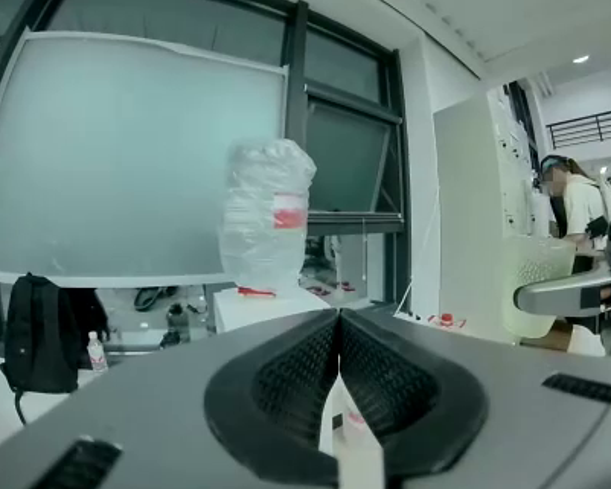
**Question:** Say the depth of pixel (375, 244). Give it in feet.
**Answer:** 6.2

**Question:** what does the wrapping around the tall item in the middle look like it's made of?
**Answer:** it looks like clear plastic.

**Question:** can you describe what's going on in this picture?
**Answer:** it's an indoor room with big dark-framed windows, seen from behind a black and grey gripper. a bulky item wrapped in clear plastic sits on a white stand in the middle, and a dark backpack is off to the left. on the right, a person in a light top stands near some pale equipment.

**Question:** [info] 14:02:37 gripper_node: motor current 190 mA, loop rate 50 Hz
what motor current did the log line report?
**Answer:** 190 mA

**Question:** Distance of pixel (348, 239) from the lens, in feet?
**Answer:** 6.7

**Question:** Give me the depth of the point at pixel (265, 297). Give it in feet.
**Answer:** 2.3

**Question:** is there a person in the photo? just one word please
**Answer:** yes

